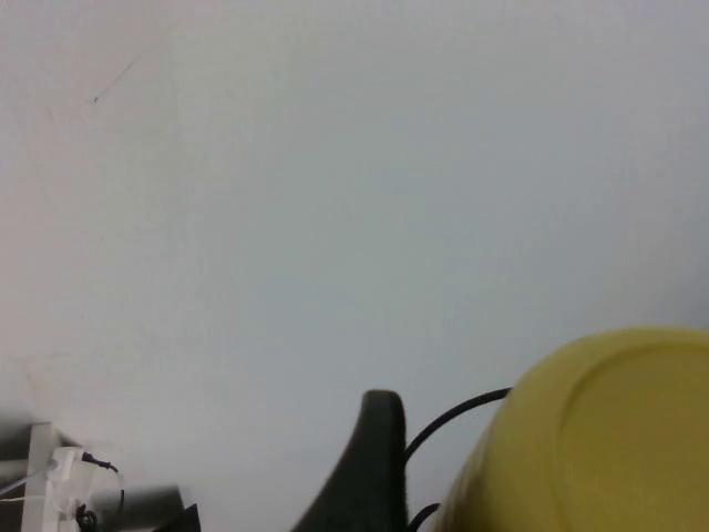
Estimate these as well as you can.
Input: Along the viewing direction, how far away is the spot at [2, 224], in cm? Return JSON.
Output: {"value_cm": 63.3}
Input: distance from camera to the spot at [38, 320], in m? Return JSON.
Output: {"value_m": 0.701}
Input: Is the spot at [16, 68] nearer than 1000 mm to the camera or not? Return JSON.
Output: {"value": true}
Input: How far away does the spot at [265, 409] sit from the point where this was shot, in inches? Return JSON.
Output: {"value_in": 31.3}
